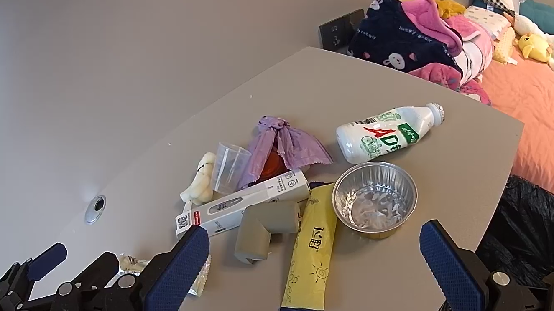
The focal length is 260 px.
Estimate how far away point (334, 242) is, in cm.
24.8
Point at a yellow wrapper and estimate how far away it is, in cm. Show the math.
Location: (312, 251)
Edges: (293, 248), (331, 252)
Span in the image = sqrt((331 - 293)^2 + (252 - 248)^2) = 38 px
Real span: about 3.5 cm
Distance = focal length * real span / span in the image = 260 * 3.5 / 38 = 23.9 cm
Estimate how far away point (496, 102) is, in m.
0.72
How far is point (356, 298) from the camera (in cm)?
20.5
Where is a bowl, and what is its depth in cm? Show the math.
Location: (375, 197)
Edges: (352, 229), (395, 165)
Span in the image = sqrt((395 - 352)^2 + (229 - 165)^2) = 77 px
Real span: about 7.9 cm
Distance = focal length * real span / span in the image = 260 * 7.9 / 77 = 26.7 cm
